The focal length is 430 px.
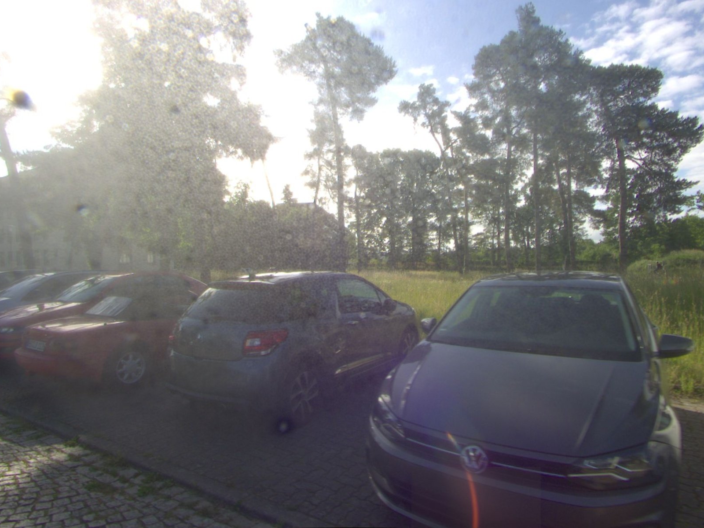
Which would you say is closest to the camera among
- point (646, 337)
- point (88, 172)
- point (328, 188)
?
point (646, 337)

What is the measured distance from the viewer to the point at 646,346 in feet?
9.15

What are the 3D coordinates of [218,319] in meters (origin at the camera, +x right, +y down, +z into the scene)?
(-1.28, 0.51, 4.10)

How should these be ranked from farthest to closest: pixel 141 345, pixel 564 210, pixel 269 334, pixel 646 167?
pixel 564 210
pixel 646 167
pixel 141 345
pixel 269 334

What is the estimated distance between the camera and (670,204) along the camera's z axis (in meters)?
37.2

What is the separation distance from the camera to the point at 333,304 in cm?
478

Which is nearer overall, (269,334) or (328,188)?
(269,334)

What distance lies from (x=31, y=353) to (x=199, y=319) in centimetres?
257

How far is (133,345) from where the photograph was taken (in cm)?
553

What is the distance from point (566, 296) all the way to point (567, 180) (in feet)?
178

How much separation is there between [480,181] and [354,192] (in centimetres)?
1634

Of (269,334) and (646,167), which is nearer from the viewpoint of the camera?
(269,334)

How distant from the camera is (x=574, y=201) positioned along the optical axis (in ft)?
154

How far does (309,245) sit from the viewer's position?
192ft

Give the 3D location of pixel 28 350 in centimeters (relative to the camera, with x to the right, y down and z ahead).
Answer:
(-405, 104, 534)

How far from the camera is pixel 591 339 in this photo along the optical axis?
9.84 feet

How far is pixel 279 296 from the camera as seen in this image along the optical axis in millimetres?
4314

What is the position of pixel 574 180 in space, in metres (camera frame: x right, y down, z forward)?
(25.96, -9.41, 50.98)

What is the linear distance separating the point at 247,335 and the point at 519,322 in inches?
103

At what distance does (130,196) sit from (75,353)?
11863 mm

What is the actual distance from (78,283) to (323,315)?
6.27 m

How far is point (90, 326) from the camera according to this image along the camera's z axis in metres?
5.28
